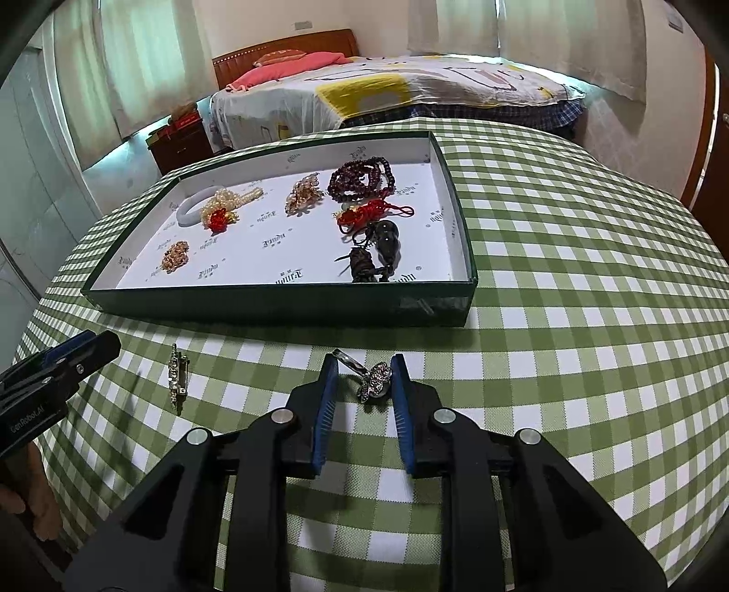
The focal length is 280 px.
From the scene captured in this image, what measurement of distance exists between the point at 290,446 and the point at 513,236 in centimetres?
19.3

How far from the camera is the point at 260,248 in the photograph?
0.678ft

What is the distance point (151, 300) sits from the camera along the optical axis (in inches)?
5.99

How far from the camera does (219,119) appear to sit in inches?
57.91

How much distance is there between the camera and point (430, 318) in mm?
136

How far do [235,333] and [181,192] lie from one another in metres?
0.28

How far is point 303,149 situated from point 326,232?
0.443 feet

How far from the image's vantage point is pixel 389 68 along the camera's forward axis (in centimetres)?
70.1

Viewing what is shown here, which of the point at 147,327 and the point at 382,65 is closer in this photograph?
the point at 147,327

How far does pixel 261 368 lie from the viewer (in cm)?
14.0

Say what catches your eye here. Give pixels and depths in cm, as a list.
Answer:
- dark gourd charm (387, 244): 17.0 cm
- dark green tray (274, 303): 13.8 cm
- red-corded pendant (372, 213): 20.2 cm

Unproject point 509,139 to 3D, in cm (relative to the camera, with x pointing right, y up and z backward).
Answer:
(23.1, 24.6, -35.5)

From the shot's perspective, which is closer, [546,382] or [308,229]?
[546,382]

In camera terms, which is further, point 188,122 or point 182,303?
point 188,122

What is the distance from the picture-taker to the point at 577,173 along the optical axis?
0.25 meters

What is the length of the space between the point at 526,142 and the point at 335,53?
7.136 feet

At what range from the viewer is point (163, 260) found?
0.21 metres

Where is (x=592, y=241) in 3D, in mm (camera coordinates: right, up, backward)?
(186, 43, -171)
